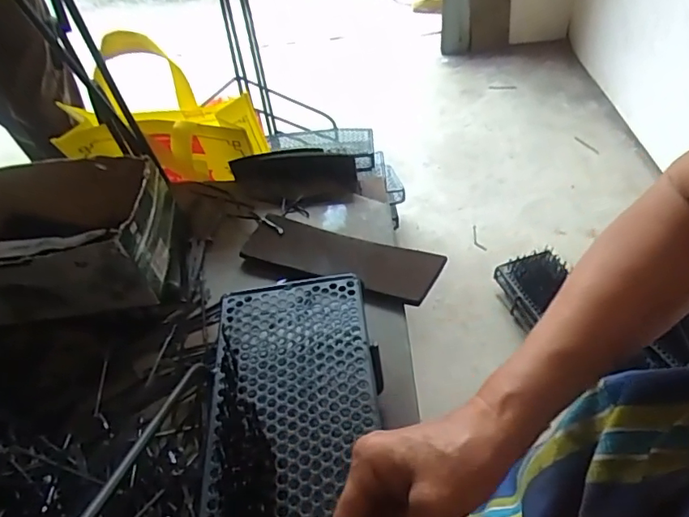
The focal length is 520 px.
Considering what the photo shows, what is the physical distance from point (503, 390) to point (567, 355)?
4.7 cm

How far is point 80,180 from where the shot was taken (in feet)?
2.291

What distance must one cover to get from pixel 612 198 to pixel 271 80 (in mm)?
1869

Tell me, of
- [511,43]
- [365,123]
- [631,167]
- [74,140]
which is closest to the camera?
[74,140]

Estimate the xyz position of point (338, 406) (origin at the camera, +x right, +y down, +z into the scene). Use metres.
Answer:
(-0.005, 0.125, 0.441)

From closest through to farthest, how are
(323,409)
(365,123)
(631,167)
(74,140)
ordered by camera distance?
(323,409)
(74,140)
(631,167)
(365,123)

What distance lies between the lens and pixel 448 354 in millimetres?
1129

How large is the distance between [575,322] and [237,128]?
0.558m

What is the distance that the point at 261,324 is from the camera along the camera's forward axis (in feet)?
1.687

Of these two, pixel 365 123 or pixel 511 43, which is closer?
pixel 511 43

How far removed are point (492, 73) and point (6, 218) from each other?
1.826 metres

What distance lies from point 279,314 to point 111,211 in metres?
0.345

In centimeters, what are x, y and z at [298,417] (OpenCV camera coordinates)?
(-3.8, 13.3, 43.8)

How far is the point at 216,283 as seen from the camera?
67.0 cm

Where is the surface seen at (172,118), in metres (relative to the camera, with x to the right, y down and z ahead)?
(-0.249, -0.202, 0.756)

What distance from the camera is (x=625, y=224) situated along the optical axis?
357 mm

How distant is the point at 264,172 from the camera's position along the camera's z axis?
786mm

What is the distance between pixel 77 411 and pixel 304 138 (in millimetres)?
925

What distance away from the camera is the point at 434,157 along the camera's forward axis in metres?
1.680

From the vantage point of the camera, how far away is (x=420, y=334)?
44.53 inches

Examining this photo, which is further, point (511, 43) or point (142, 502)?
point (511, 43)

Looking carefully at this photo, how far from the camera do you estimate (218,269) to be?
686 mm

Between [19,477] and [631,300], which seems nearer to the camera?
[631,300]
